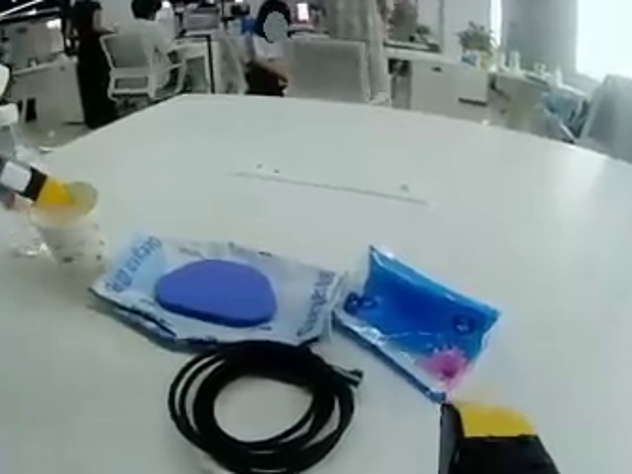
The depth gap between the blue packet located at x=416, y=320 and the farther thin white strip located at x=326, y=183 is 27.1 centimeters.
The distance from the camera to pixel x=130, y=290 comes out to 33.1 centimeters.
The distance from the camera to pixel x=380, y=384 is 27.7 centimeters.
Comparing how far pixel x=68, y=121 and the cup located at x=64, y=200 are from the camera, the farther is pixel x=68, y=121.
